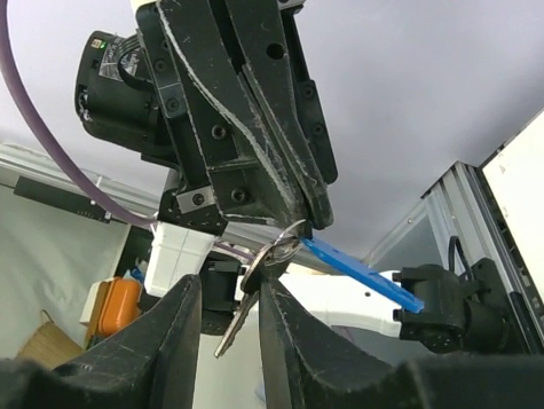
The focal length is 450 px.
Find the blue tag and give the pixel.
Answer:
(361, 274)

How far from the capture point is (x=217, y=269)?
0.554 metres

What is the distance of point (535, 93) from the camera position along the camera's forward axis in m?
0.651

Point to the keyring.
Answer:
[288, 230]

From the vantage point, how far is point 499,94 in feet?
2.147

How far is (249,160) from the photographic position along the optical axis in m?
0.187

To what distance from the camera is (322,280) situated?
0.535 m

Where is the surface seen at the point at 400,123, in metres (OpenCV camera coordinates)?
(0.190, -0.121, 0.693)

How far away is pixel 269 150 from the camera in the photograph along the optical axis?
154mm

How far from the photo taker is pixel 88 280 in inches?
109.12

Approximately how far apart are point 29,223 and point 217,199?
3.091 metres

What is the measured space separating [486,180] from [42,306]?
2.545 m

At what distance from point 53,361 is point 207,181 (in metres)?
2.267

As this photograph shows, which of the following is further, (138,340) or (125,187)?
(125,187)

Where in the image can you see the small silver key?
[242, 311]

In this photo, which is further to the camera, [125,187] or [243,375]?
[243,375]

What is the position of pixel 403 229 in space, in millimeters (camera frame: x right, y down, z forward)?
(236, 46, 830)

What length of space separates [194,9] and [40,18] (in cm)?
50.3

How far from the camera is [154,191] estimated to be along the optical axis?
31.09 inches

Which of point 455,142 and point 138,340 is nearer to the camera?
point 138,340
